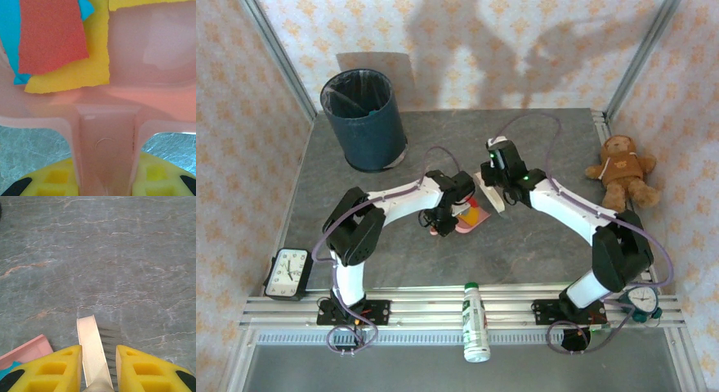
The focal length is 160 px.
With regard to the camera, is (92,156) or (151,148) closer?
(92,156)

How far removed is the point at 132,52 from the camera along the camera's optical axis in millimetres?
81

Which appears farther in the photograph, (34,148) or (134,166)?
(34,148)

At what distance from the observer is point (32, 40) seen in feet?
0.227

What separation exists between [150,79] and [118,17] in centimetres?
3.5

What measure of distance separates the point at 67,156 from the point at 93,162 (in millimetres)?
79

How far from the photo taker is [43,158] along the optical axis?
142mm

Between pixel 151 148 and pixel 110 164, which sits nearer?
pixel 110 164

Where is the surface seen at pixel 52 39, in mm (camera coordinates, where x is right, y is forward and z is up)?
(-19, 68, 25)

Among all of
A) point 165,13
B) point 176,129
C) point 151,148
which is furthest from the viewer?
point 151,148

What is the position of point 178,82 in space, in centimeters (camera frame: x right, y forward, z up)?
(4.2, 8.1, 0.8)

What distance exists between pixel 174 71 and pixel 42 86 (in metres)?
0.067

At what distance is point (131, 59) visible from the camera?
82mm

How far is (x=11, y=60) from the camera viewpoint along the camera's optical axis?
0.075 meters

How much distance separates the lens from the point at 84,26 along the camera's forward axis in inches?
2.78

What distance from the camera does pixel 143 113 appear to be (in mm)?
61

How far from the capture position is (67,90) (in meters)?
0.079

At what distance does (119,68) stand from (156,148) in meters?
0.077

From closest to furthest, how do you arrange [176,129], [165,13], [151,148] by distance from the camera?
[176,129] < [165,13] < [151,148]

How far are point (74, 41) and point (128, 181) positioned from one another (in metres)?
0.063

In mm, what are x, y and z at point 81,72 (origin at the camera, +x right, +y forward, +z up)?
(-8, 76, 12)

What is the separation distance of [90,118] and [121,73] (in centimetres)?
3.4

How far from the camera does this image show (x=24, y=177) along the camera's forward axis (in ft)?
0.214
